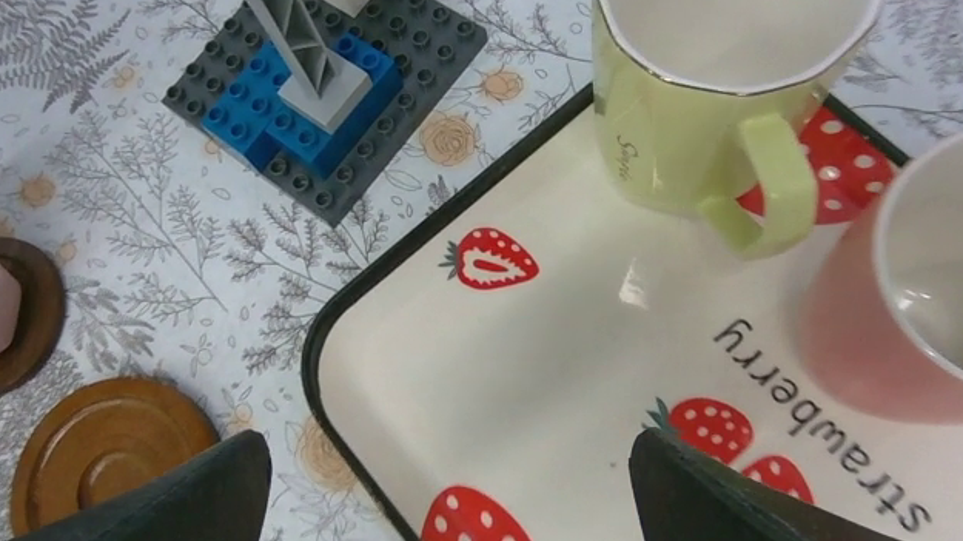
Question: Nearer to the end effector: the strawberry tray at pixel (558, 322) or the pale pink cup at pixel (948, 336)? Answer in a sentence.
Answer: Weighing the pale pink cup at pixel (948, 336) against the strawberry tray, the one closer to the hand is the strawberry tray.

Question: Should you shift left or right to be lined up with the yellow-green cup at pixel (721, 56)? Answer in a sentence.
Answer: In the photo, the yellow-green cup at pixel (721, 56) is found to the right of the gripper.

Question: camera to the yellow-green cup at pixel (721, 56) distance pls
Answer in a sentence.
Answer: The yellow-green cup at pixel (721, 56) lies at roughly 23.0 centimeters from the camera.

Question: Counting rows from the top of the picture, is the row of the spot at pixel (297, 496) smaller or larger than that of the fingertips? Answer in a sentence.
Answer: The row number is larger for the spot at pixel (297, 496).

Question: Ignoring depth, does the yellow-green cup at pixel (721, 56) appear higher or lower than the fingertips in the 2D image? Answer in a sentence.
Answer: In the 2D image, the yellow-green cup at pixel (721, 56) appears higher than the fingertips.

